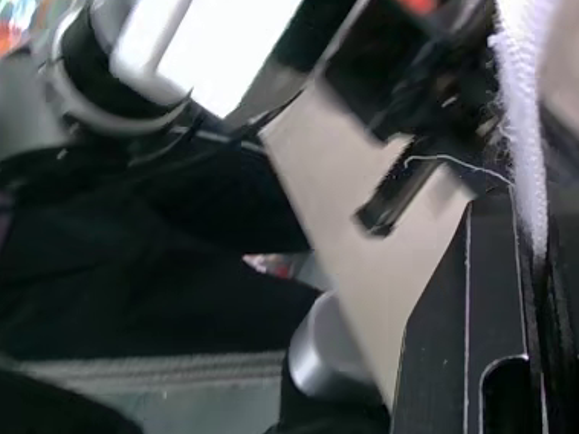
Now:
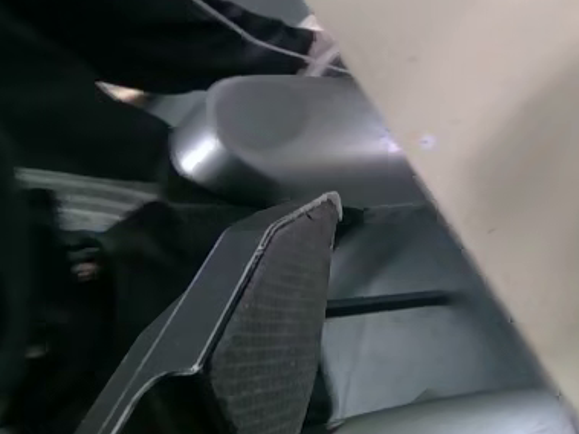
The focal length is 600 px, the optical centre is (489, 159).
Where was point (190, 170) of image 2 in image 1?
[300, 384]
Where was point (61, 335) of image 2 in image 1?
out of view
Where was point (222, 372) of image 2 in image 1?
on the gripper
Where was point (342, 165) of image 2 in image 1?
hidden
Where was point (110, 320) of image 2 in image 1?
out of view
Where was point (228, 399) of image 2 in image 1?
on the gripper
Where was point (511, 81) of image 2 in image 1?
hidden
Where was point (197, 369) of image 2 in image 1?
on the gripper
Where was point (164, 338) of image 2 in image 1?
on the gripper
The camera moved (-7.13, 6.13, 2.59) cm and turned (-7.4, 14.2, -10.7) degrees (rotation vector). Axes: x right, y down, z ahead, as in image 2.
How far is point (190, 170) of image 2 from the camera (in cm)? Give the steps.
Match in image 1: (300, 384)
Lens distortion: small
Corrected for the turn = (300, 384) rotated by (7.4, -14.2, 10.7) degrees = (94, 265)
Parallax in x = 94 - 190 = -96 px
Pixels from centre = 94 - 489 = -395 px
Depth = (focal length × move right - pixels from centre × move ahead) / parallax = (600 × (-7.13) - (-395) × 2.59) / (-96) = (-4278 - (-1023.05)) / (-96) = -3254.95 / (-96) = 33.9 cm
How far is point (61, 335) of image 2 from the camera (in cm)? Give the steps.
Match in image 1: out of view, so can't triangulate
Estimated depth ≈ 21.4 cm
